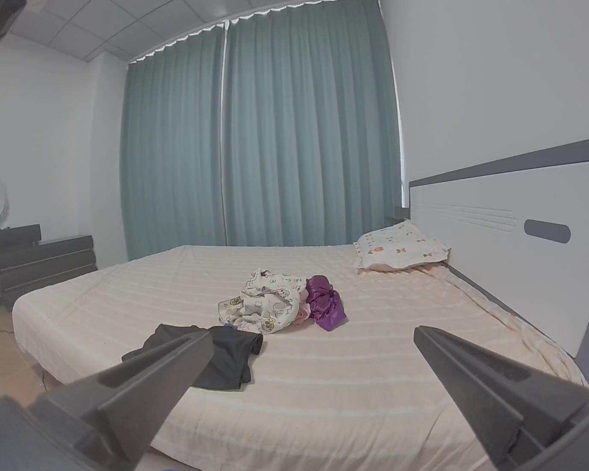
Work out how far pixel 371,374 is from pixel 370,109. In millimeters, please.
The distance is about 2018 mm.
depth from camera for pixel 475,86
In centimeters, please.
Its depth is about 56 cm.
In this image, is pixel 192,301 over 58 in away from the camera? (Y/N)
N.
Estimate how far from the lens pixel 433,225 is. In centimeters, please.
I'd say 107 cm.
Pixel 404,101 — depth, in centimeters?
The depth is 147 cm.
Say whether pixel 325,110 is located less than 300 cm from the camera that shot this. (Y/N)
Y.
